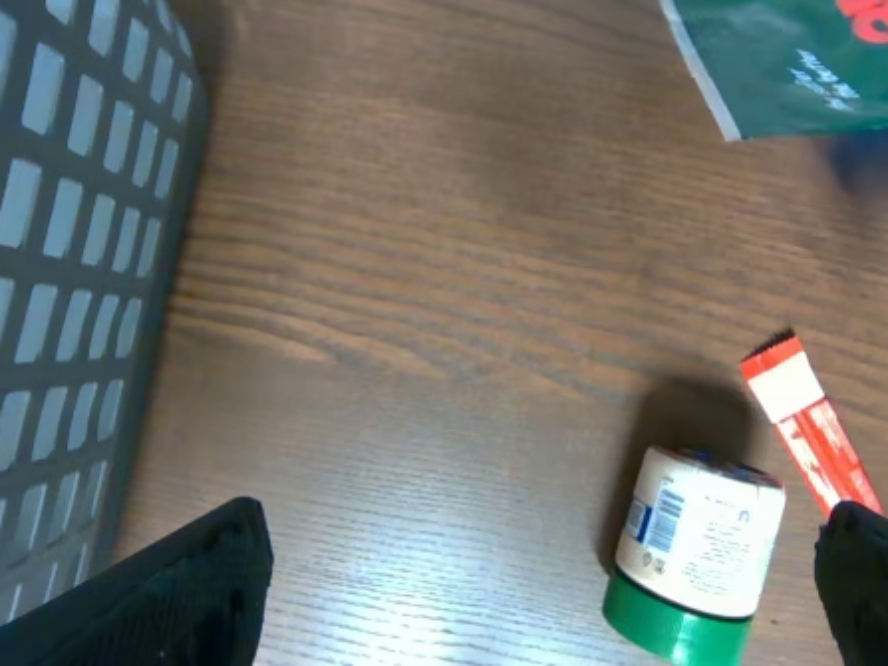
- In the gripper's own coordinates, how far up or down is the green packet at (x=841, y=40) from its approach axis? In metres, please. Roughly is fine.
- 0.06 metres up
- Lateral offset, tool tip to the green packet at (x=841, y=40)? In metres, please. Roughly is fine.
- 0.12 metres to the right
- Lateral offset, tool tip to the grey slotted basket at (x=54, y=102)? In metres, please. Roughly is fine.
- 0.15 metres to the left
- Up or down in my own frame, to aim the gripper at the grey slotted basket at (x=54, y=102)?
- up
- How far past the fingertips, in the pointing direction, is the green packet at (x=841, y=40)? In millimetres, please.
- 207 millimetres
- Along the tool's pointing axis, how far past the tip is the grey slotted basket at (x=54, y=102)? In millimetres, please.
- 139 millimetres
